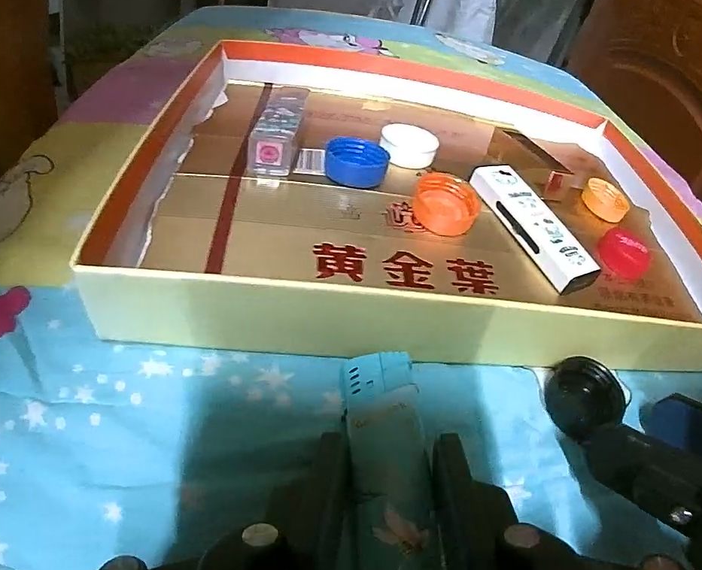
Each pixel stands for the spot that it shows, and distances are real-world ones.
pixel <39, 190> to pixel <644, 502> straight line: 26.4 cm
depth to pixel <588, 295>: 19.4 cm
range to pixel <311, 480>: 9.5 cm
more remote of pixel <417, 289> and pixel <629, 252>: pixel <629, 252>
camera range to pixel <644, 502>: 9.2 cm
pixel <39, 190> camera distance: 18.2 cm
Euclidean pixel <311, 480>–pixel <588, 295>: 16.0 cm
